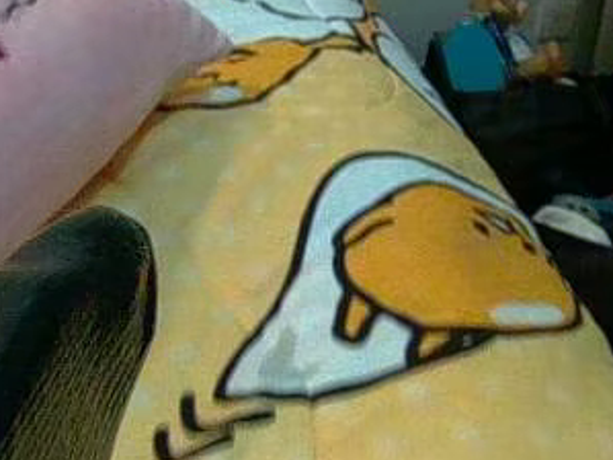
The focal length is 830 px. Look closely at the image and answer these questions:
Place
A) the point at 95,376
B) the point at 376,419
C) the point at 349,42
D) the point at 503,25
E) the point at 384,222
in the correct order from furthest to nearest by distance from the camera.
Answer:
1. the point at 503,25
2. the point at 349,42
3. the point at 384,222
4. the point at 376,419
5. the point at 95,376

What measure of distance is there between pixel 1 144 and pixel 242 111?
0.20 meters

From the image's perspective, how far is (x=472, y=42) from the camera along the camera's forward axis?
1242 millimetres

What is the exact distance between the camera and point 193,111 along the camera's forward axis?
47.5cm

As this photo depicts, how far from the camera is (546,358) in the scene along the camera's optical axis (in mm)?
344

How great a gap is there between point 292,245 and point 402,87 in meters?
0.21

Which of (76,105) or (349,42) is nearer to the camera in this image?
(76,105)

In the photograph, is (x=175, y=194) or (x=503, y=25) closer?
(x=175, y=194)

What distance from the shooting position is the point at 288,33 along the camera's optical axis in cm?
59.0

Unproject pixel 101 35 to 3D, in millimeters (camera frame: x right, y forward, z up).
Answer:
(-89, 363, 84)

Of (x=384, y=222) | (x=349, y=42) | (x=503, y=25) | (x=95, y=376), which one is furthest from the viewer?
(x=503, y=25)

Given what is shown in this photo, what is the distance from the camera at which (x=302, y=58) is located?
0.55 meters

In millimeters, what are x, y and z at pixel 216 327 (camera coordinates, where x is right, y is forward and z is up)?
(-36, 348, -40)

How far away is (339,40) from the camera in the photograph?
23.41 inches

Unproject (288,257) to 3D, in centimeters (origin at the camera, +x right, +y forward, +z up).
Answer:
(-0.8, 38.0, -1.2)

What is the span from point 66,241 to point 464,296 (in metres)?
0.29

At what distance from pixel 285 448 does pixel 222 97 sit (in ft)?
0.83

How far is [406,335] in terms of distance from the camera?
0.34 metres

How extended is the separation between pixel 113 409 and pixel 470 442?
231 mm

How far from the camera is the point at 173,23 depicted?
419mm

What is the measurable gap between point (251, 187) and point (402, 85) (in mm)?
184

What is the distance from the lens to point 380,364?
0.33m

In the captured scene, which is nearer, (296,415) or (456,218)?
(296,415)
